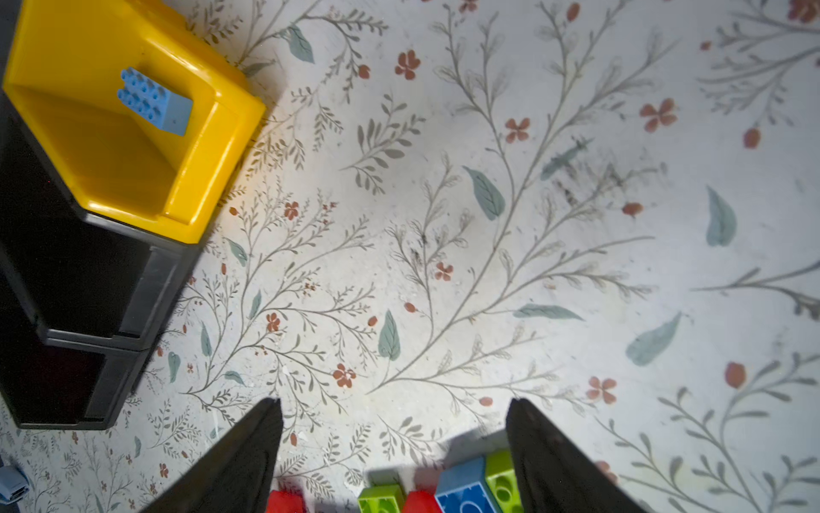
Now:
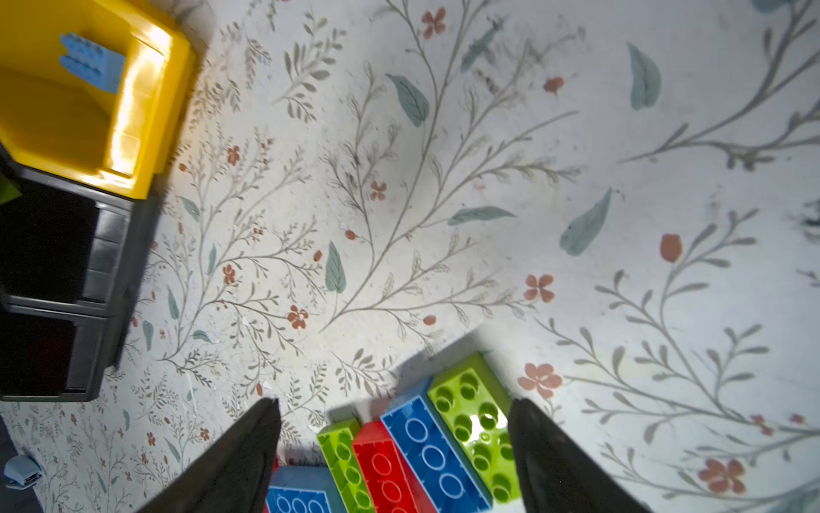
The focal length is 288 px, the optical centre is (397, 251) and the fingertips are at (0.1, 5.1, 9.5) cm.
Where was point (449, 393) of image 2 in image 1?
[508, 483]
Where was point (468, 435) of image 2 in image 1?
out of view
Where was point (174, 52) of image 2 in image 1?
[247, 114]
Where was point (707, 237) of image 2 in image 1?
[770, 372]
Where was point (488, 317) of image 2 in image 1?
[547, 408]
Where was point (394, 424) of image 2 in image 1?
[449, 504]
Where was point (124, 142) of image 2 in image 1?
[185, 191]
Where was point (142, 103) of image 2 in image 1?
[210, 157]
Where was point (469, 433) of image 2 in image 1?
out of view
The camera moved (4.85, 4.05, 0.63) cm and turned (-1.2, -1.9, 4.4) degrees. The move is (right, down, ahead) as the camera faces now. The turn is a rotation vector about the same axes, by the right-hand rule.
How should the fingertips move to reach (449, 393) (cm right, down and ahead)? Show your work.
In image 1: (508, 483)
Lens distortion: small
Without the rotation = (508, 483) rotated by (1.2, 1.9, -4.4) degrees = (535, 467)
Disparity in x = 535 - 449 = 86 px
Pixels from centre = 535 - 397 = 138 px
Depth = (focal length * move right - pixels from centre * move ahead) / disparity = (288 * 4.85 - 138 * 0.63) / 86 = (1396.8 - 86.94) / 86 = 1309.86 / 86 = 15.2 cm
Right of the camera ≈ 2.7 cm
Down from the camera ≈ 7.0 cm
Offset = (right, down, depth) - fingertips = (2.7, 7.0, 15.2) - (0.1, 5.1, 9.5) = (2.6, 1.9, 5.7) cm
Between the fingers? no
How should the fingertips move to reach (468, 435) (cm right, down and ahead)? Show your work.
In image 1: out of view, so can't triangulate
Depth ≈ 15.1 cm
Right of the camera ≈ 3.7 cm
Down from the camera ≈ 9.0 cm
Offset = (right, down, depth) - fingertips = (3.7, 9.0, 15.1) - (0.1, 5.1, 9.5) = (3.6, 3.9, 5.6) cm
Between the fingers? no
